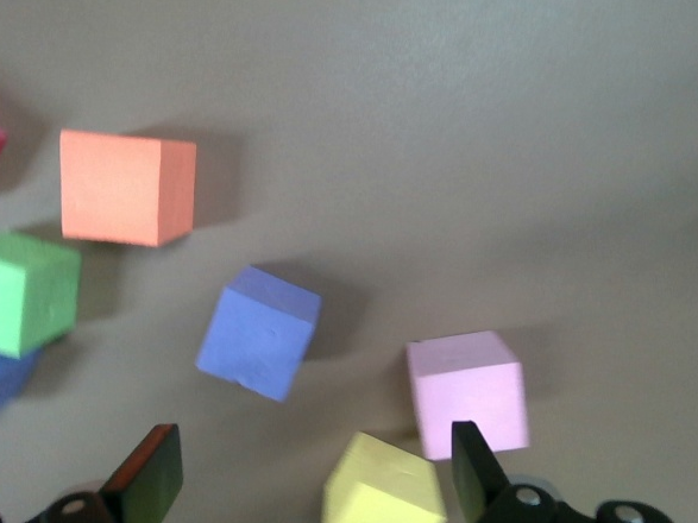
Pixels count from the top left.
camera-to-point at (519, 151) distance (meters): 0.309
the point at (658, 130) depth from viewpoint (meters): 0.303
camera-to-point at (35, 468) distance (meters): 0.375
distance the point at (472, 399) to the point at (519, 151) (meters): 0.166
lens-to-point at (434, 235) distance (meters): 0.323
the point at (668, 321) vs the point at (472, 399) closest: point at (472, 399)
sensor-to-point at (38, 491) distance (meters): 0.380
